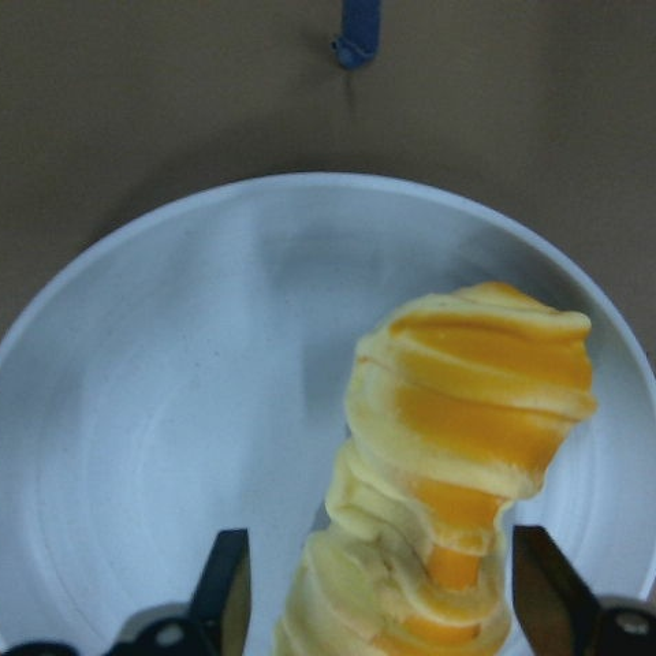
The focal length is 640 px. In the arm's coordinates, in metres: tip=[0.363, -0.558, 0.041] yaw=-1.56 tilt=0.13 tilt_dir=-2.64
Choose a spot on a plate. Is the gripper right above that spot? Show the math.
Plate: pixel (155, 410)
Going straight down, the gripper lands at: (378, 556)
Gap right in the image ≈ -0.062 m
Gap up in the image ≈ 0.027 m
Image right, in the arm's axes = (cos(yaw), sin(yaw)) = (cos(-1.56), sin(-1.56)) = (0.011, -1.000)
Image up, in the arm's axes = (-sin(yaw), cos(yaw)) = (1.000, 0.011)
Move = gap right × image right + gap up × image up = -0.062 × (0.011, -1.000) + 0.027 × (1.000, 0.011) = (0.026, 0.062) m
Target = tip + move = (0.363, -0.558) + (0.026, 0.062) = (0.389, -0.496) m
Distance to move = √(0.026² + 0.062²) = 0.067 m
Lined up (within 0.02 m)? 0.067 ≥ 0.02, so no
